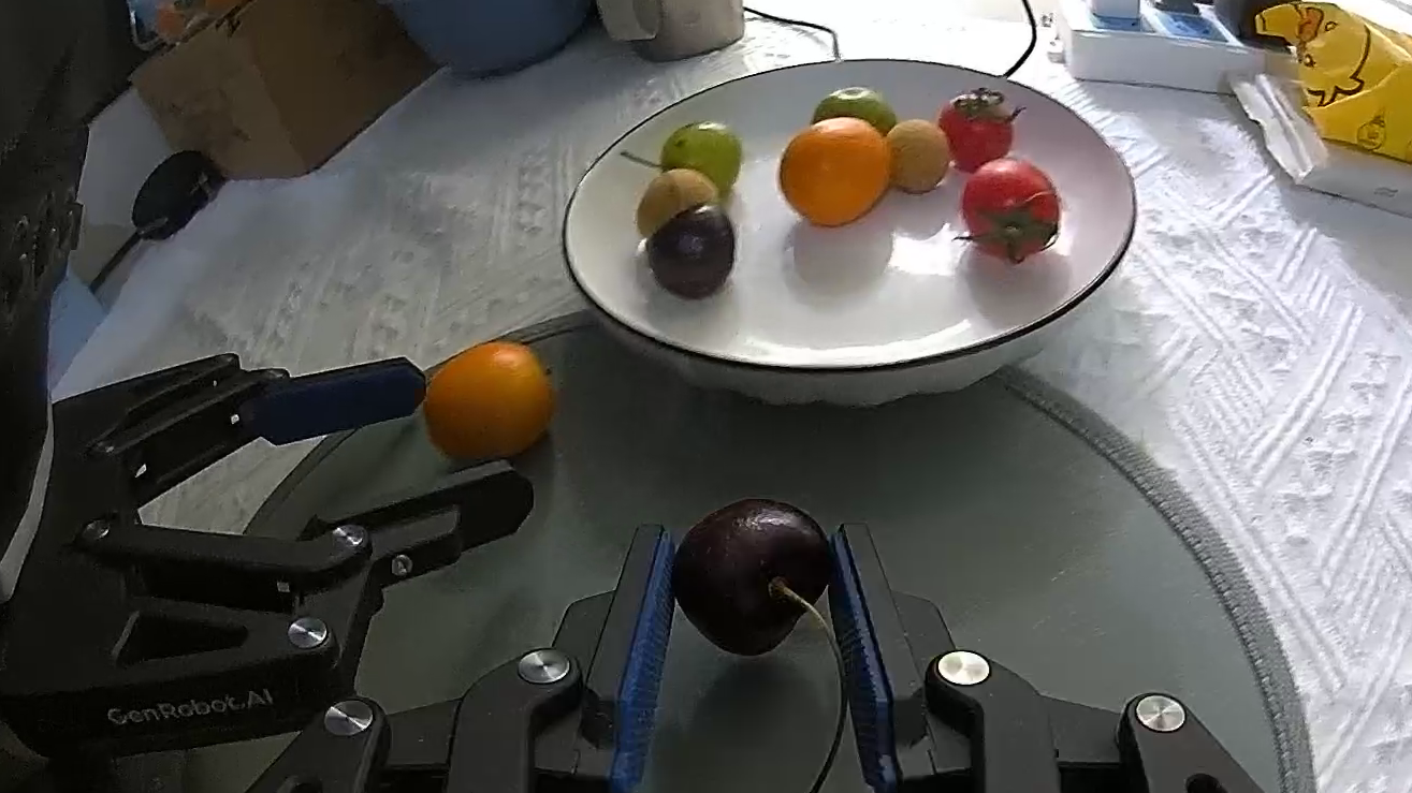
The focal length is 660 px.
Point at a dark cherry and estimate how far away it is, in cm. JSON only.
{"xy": [754, 591], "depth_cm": 11.0}
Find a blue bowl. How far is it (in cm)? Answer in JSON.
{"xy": [491, 12], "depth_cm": 34.5}
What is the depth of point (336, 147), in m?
0.380
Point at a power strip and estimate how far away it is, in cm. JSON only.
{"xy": [1156, 44], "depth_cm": 24.6}
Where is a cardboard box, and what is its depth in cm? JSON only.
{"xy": [265, 65], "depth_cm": 30.3}
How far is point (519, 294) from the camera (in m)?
0.236
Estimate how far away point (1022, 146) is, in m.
0.214
